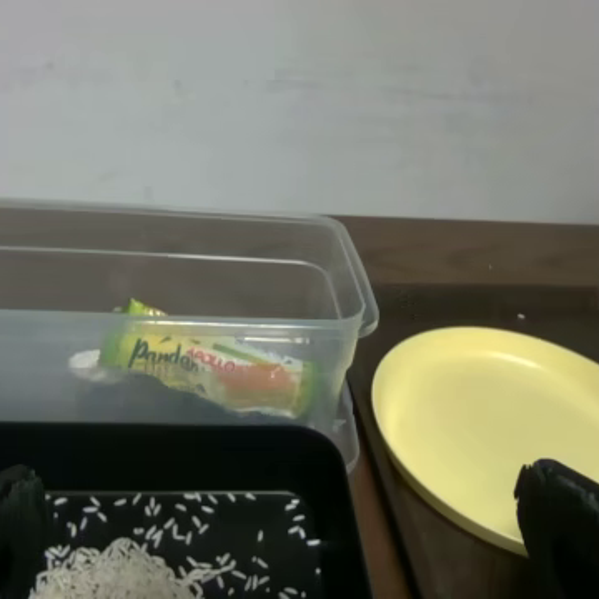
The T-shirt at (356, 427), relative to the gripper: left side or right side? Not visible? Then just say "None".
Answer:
None
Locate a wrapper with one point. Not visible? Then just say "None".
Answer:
(218, 370)
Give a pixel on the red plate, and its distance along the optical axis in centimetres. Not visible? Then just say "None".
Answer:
None
